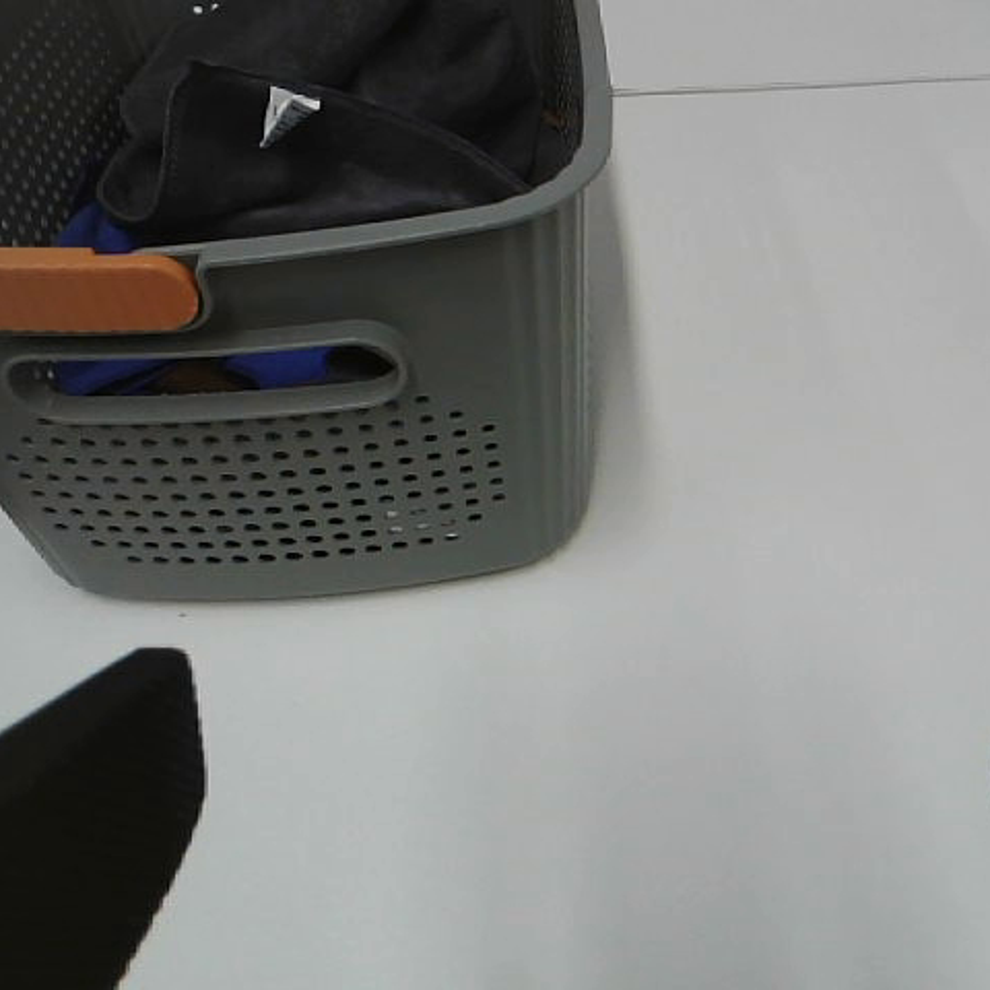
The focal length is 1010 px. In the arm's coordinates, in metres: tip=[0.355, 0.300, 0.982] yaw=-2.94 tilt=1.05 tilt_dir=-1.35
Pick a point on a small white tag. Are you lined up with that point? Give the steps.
Small white tag: pixel (281, 116)
Going straight down, the gripper lands: below the picture
Error right in the picture ≈ -0.140 m
Error up in the picture ≈ 0.345 m
Picture right, in the arm's axes = (cos(yaw), sin(yaw)) = (cos(-2.94), sin(-2.94)) = (-0.980, -0.200)
Picture up, in the arm's axes = (-sin(yaw), cos(yaw)) = (0.200, -0.980)
Move = error right × picture right + error up × picture up = -0.140 × (-0.980, -0.200) + 0.345 × (0.200, -0.980) = (0.206, -0.310) m
New position = tip + move = (0.355, 0.300) + (0.206, -0.310) = (0.561, -0.010) m
Distance to move = √(0.206² + (-0.310)²) = 0.372 m
Lined up (within 0.02 m)? 0.372 ≥ 0.02, so no
